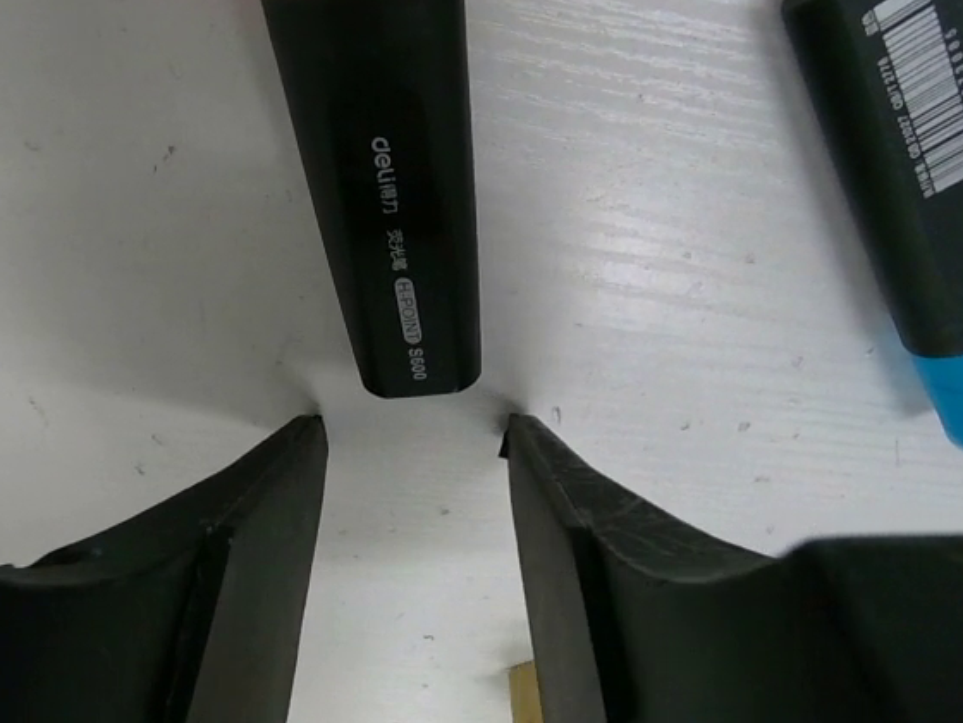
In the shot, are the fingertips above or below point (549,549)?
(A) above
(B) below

A

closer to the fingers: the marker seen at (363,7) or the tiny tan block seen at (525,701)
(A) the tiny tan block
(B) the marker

B

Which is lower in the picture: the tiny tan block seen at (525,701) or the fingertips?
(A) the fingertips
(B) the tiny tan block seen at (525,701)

B

